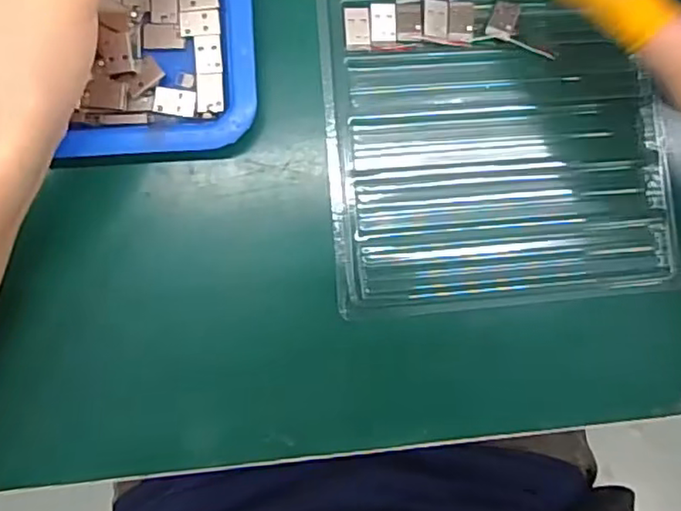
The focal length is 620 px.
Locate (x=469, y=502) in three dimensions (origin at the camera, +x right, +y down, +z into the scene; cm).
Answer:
(8.7, 15.9, 43.4)

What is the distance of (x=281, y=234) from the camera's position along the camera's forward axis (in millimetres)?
290

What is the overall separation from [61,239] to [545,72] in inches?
9.33

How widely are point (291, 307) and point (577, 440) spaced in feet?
1.052

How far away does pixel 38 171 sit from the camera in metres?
0.230

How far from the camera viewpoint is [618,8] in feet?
0.700

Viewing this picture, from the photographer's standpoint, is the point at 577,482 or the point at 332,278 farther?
the point at 577,482

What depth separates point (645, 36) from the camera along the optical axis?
8.38 inches

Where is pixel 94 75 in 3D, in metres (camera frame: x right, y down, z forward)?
(-0.107, -0.080, 0.269)

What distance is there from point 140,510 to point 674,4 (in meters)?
0.445

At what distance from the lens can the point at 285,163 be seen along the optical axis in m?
0.288

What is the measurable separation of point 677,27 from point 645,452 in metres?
1.106

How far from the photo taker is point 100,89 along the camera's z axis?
0.886 ft

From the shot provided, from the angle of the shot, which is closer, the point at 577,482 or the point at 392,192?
the point at 392,192

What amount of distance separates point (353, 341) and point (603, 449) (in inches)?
40.68

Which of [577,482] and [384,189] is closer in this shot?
[384,189]

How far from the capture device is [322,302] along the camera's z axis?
11.46 inches

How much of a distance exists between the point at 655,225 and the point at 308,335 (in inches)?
6.80

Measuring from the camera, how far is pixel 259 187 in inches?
11.36

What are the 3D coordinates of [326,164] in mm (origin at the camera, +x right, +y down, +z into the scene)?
(-6, -44, 288)

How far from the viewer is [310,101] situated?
0.943ft
